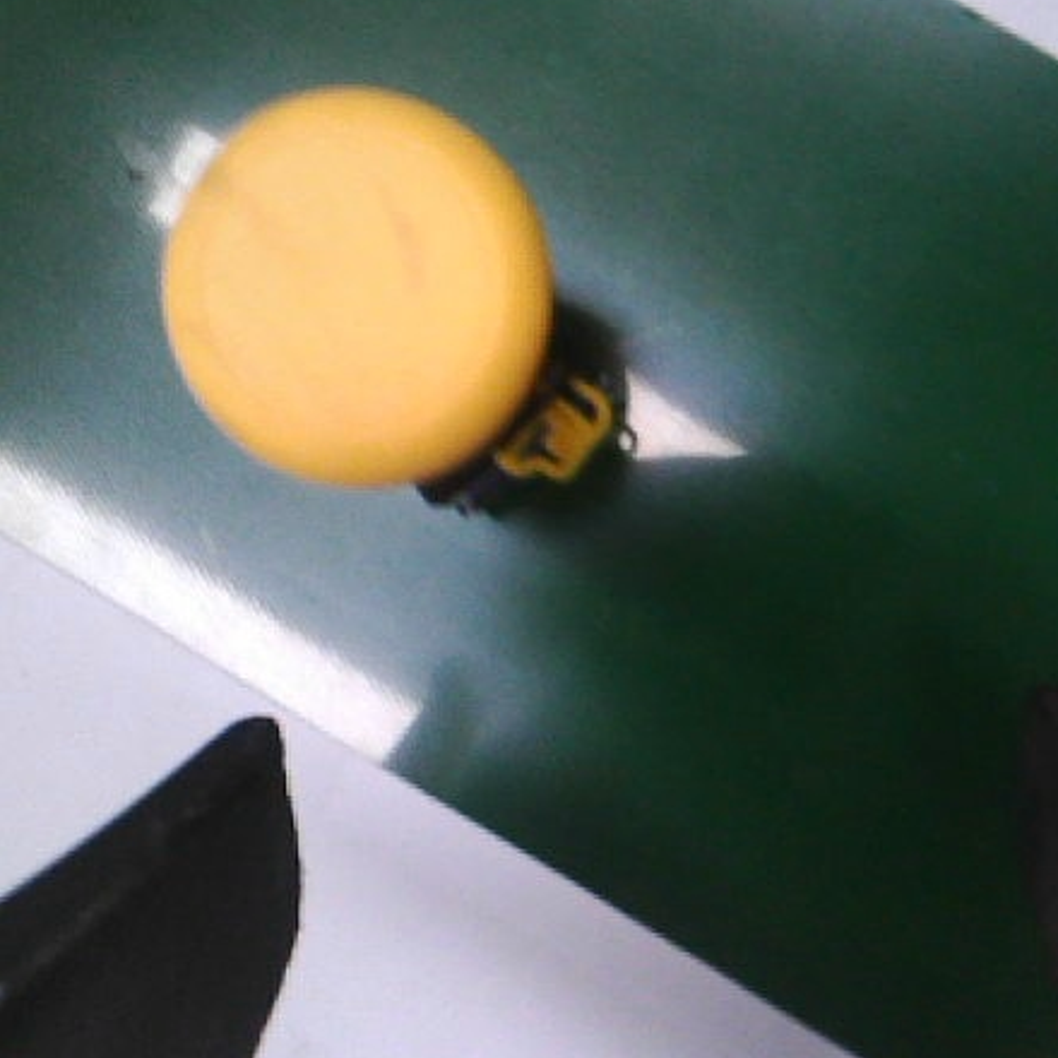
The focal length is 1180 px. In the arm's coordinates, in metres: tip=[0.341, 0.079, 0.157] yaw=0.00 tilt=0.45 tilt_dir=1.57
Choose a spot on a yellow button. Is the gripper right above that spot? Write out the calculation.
Yellow button: pixel (359, 260)
Where the gripper would land: (671, 714)
Error right in the picture: about -0.030 m
Error up in the picture: about 0.054 m
Picture right, in the arm's axes = (cos(yaw), sin(yaw)) = (cos(0.00), sin(0.00)) = (1.000, 0.000)
Picture up, in the arm's axes = (-sin(yaw), cos(yaw)) = (0.000, 1.000)
Move = error right * picture right + error up * picture up = -0.030 * (1.000, 0.000) + 0.054 * (0.000, 1.000) = (-0.030, 0.054) m
Goal = tip + move = (0.341, 0.079) + (-0.030, 0.054) = (0.311, 0.133) m
Length of the move = sqrt((-0.030)^2 + 0.054^2) = 0.062 m
Lined up (within 0.02 m)? 0.062 >= 0.02, so no
